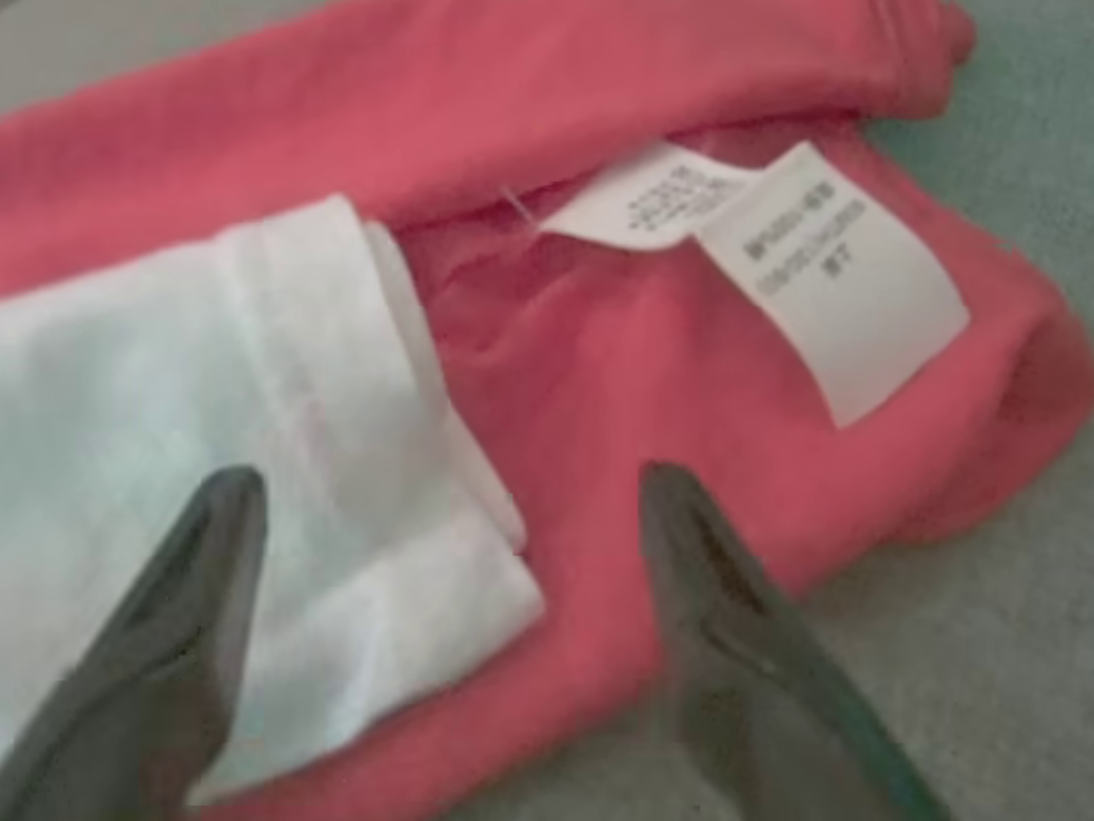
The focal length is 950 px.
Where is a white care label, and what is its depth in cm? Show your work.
Location: (810, 244)
Opposite edges: (759, 174), (911, 374)
Apparent size = √((911 − 759)² + (374 − 174)²) = 251 px
Physical size ≈ 3.3 cm
Depth = focal length × physical size ÷ apparent size = 950 × 3.3 ÷ 251 = 12.5 cm
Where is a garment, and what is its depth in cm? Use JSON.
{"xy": [445, 94], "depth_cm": 16.0}
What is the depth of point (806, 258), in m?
0.121
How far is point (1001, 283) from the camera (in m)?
0.128
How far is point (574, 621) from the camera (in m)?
0.119
